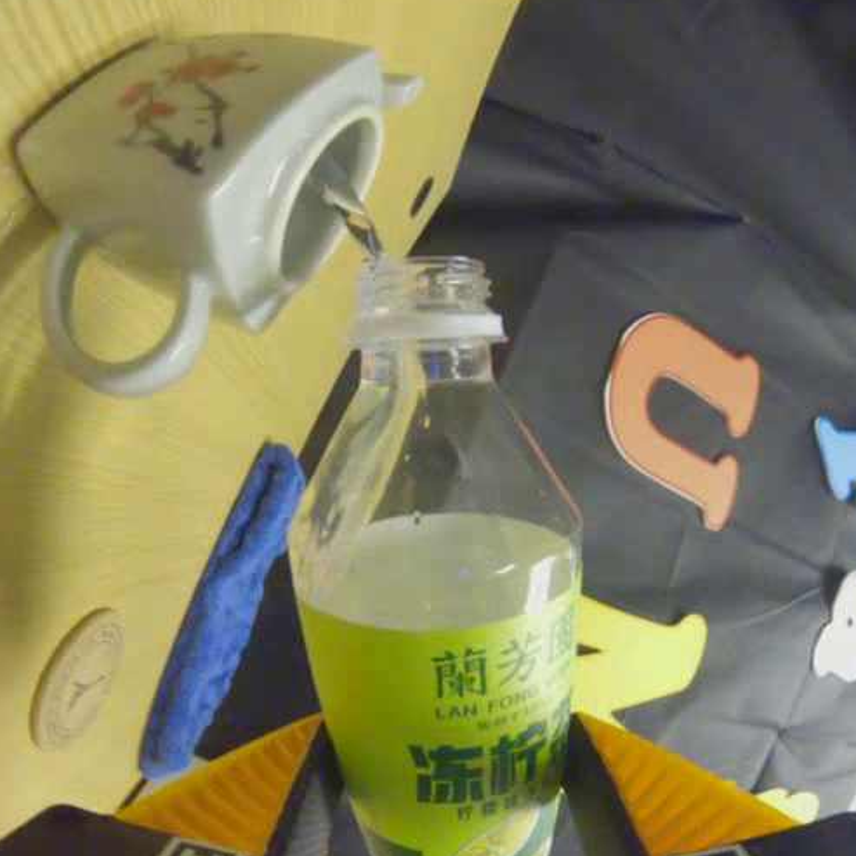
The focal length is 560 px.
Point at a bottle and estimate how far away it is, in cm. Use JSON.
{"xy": [438, 520], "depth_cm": 9.7}
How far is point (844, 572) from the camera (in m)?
0.953
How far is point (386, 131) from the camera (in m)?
0.280
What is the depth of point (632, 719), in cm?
74.7
